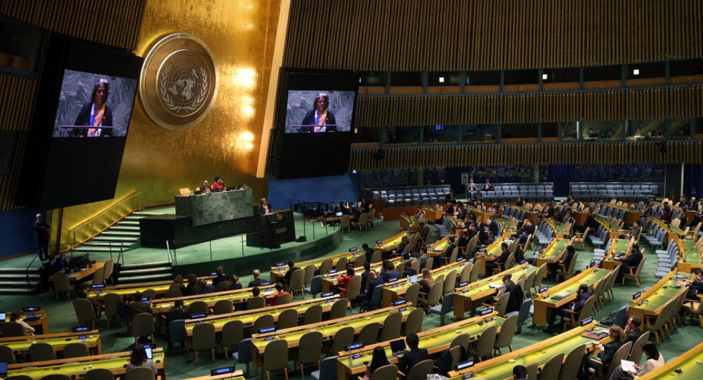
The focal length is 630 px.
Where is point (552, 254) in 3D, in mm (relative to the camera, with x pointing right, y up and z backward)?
(5050, -1608, -15829)

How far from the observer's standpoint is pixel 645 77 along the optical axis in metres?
28.1

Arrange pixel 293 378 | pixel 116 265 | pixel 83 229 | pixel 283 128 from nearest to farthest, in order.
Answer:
pixel 293 378 → pixel 116 265 → pixel 83 229 → pixel 283 128

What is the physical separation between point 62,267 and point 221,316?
7098 millimetres

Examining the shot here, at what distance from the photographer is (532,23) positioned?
27.7 metres

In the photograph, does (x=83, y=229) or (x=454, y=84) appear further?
(x=454, y=84)

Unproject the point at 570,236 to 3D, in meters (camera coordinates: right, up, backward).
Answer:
(7.00, -1.47, -20.18)

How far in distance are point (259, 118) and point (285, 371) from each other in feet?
55.2

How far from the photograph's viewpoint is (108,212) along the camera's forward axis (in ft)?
66.5

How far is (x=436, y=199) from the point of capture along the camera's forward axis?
100 ft

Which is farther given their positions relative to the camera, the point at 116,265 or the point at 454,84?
the point at 454,84

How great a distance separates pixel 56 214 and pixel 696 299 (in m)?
16.5

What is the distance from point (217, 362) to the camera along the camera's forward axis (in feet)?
34.7

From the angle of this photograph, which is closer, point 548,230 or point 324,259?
point 324,259

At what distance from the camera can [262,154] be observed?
81.6ft

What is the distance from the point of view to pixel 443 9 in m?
27.5

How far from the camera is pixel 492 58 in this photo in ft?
92.3

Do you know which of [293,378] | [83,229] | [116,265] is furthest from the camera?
[83,229]

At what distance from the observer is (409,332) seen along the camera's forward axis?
35.3 ft

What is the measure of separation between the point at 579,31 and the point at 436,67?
20.7ft

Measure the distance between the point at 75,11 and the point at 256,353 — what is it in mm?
10494

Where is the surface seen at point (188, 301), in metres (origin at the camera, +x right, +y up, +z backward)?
(-3.13, -2.14, -12.17)

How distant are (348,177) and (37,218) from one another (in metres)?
14.8
